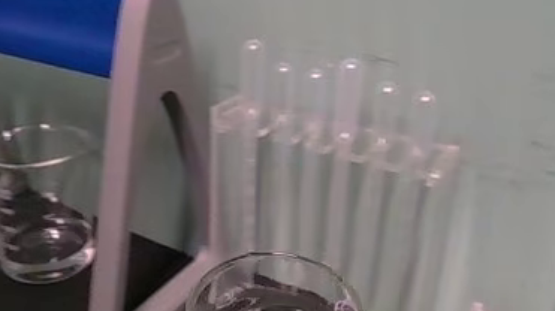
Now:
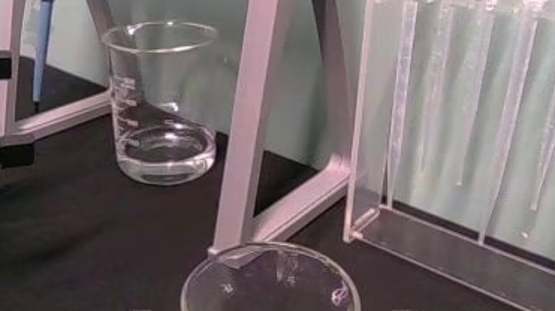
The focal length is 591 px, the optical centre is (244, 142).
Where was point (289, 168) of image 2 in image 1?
[164, 258]
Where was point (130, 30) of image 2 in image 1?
[8, 136]
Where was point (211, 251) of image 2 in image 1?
out of view
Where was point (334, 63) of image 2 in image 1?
[194, 171]
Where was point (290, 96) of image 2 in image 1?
[163, 191]
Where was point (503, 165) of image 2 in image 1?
[342, 258]
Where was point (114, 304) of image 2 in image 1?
out of view
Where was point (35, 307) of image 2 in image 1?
out of view
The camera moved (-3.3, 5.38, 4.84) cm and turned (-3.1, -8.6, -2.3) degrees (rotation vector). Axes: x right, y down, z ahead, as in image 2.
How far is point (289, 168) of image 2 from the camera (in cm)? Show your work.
In image 1: (164, 258)
Lens distortion: small
Corrected for the turn = (164, 258) rotated by (3.1, 8.6, 2.3) degrees = (250, 223)
Shift in y = 223 - 168 = 55 px
Pixels from centre = 223 - 142 = 81 px
Depth = (focal length · move down - pixels from centre · move ahead) / shift = (591 · 5.38 - 81 · 4.84) / 55 = (3179.58 - 392.04) / 55 = 2787.54 / 55 = 50.7 cm
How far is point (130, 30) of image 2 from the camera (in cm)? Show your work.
In image 1: (8, 136)
Lens distortion: small
Corrected for the turn = (8, 136) rotated by (3.1, 8.6, 2.3) degrees = (106, 98)
Shift in y = 98 - 30 = 68 px
Pixels from centre = 98 - 142 = -44 px
Depth = (focal length · move down - pixels from centre · move ahead) / shift = (591 · 5.38 - (-44) · 4.84) / 68 = (3179.58 - (-212.96)) / 68 = 3392.54 / 68 = 49.9 cm
